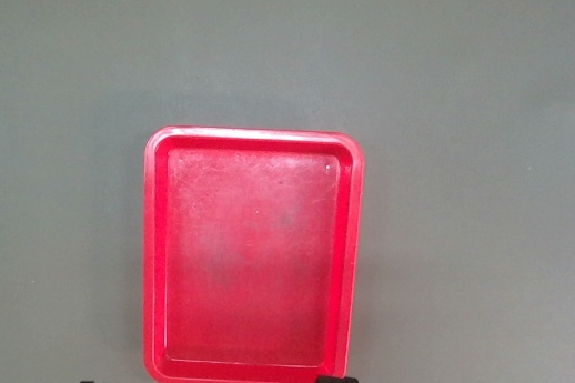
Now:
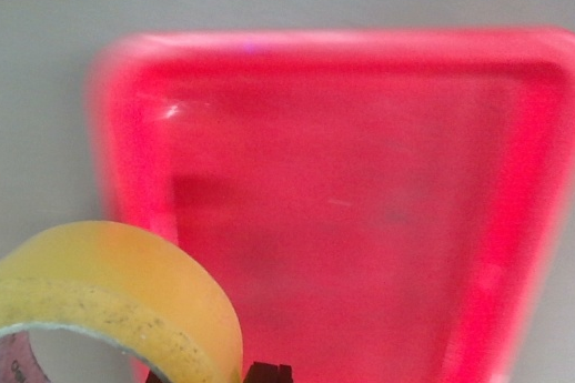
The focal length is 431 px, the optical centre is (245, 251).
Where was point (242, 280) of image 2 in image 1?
[205, 254]
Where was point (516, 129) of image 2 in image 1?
[341, 178]
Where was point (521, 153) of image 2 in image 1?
[344, 190]
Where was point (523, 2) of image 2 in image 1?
[334, 123]
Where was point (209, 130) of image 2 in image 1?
[193, 170]
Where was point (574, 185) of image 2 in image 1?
[375, 209]
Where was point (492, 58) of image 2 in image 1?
[319, 143]
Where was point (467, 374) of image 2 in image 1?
[336, 324]
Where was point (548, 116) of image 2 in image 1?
[351, 171]
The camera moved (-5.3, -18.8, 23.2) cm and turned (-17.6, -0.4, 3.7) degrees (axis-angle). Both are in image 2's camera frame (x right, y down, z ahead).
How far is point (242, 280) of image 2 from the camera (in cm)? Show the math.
In image 1: (205, 254)
Lens distortion: small
Corrected for the turn = (205, 254) rotated by (17.6, 0.4, -3.7) degrees = (202, 120)
Disparity in y = 120 - 280 = -160 px
Pixels from centre = 120 - 251 = -131 px
Depth = (focal length * move down - pixels from centre * move ahead) / disparity = (431 * (-18.8) - (-131) * 23.2) / (-160) = (-8102.8 - (-3039.2)) / (-160) = -5063.6 / (-160) = 31.6 cm
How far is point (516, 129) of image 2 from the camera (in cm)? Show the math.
In image 1: (341, 178)
Lens distortion: small
Corrected for the turn = (341, 178) rotated by (17.6, 0.4, -3.7) degrees = (345, 22)
Disparity in x = 345 - 516 = -171 px
Pixels from centre = 345 - 245 = 100 px
Depth = (focal length * move right - pixels from centre * move ahead) / disparity = (431 * (-5.3) - 100 * 23.2) / (-171) = (-2284.3 - 2320) / (-171) = -4604.3 / (-171) = 26.9 cm
